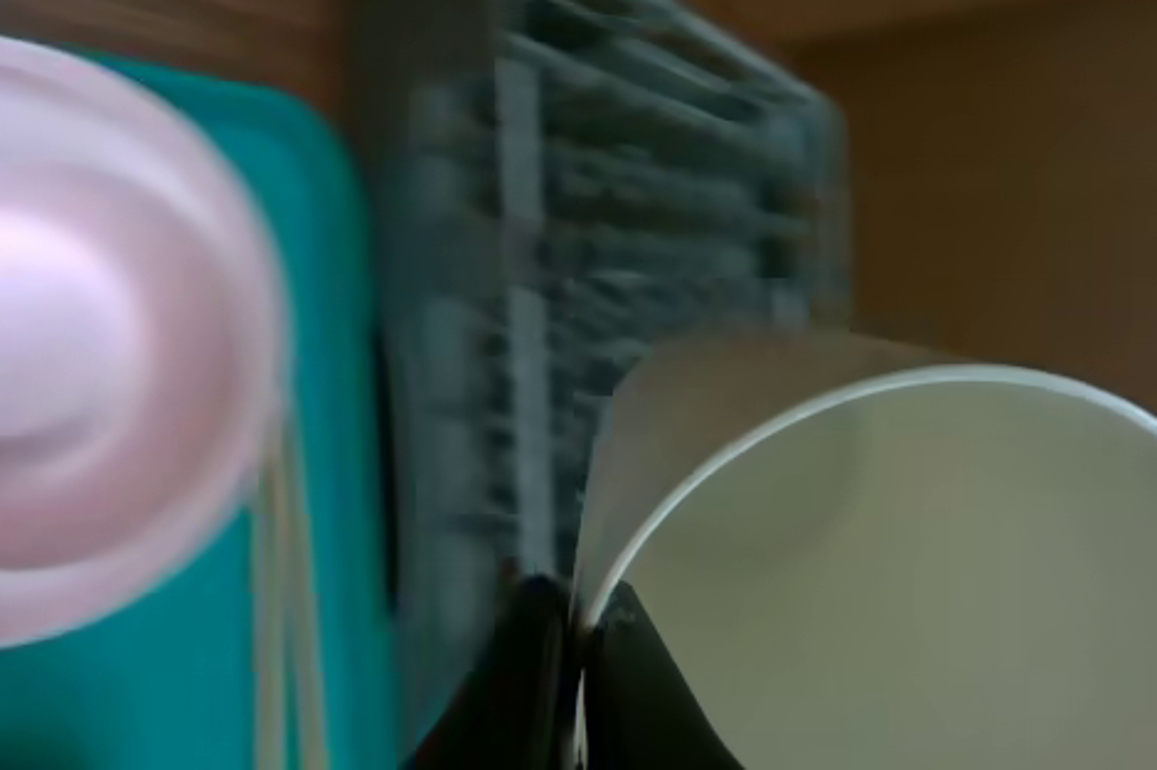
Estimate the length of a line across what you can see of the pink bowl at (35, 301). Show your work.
Real size ≈ 18.0 cm
Opposite edges: (35, 47), (35, 638)
Apparent size = 638 − 47 = 591 px
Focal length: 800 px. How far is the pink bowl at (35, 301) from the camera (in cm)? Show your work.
Distance from the camera = focal length × real size / apparent size = 800 × 18.0 / 591 = 24.4 cm
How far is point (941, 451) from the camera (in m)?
0.127
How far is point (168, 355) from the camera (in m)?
0.286
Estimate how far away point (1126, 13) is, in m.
0.813
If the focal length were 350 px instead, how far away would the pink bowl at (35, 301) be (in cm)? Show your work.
Distance from the camera = focal length × real size / apparent size = 350 × 18.0 / 591 = 10.7 cm
